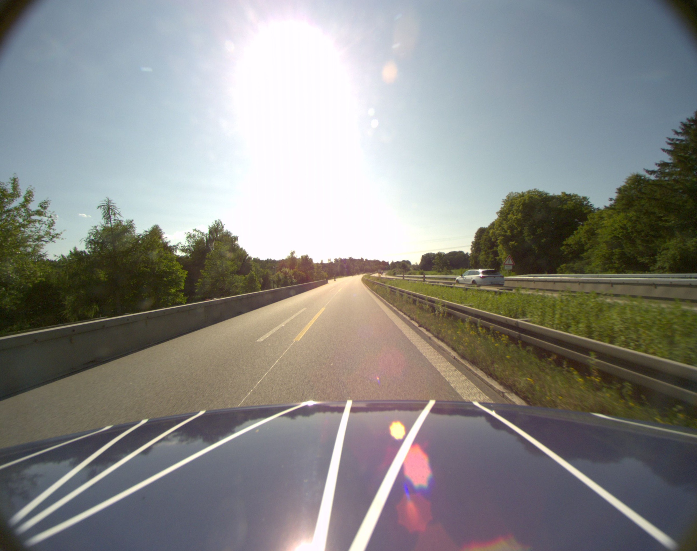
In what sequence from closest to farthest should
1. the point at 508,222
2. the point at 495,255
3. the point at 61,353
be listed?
the point at 61,353 < the point at 508,222 < the point at 495,255

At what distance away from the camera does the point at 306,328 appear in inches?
309

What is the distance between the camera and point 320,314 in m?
10.5

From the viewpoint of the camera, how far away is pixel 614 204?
1401 inches

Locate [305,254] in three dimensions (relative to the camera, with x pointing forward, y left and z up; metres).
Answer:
(59.43, 10.74, 5.80)

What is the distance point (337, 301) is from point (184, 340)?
943cm

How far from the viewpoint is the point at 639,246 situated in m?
24.6

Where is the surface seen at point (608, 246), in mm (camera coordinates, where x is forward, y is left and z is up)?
(29487, -31107, 3785)

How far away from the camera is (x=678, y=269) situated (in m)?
23.8

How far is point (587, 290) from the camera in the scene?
11.7 metres

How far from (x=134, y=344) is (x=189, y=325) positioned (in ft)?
6.15

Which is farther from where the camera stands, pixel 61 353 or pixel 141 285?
pixel 141 285

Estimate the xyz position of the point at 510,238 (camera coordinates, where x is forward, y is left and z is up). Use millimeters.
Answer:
(56592, -37175, 9144)

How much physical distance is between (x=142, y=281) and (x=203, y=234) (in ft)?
130

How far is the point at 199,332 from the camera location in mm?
7462

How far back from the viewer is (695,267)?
23841 mm

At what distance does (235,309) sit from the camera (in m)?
10.0

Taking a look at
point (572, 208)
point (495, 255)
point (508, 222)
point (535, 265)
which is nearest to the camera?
point (572, 208)

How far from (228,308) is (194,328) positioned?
207 cm

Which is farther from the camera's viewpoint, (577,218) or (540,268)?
(540,268)

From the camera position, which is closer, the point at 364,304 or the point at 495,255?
the point at 364,304

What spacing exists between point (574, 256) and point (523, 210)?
1465cm

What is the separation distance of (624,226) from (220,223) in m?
65.5
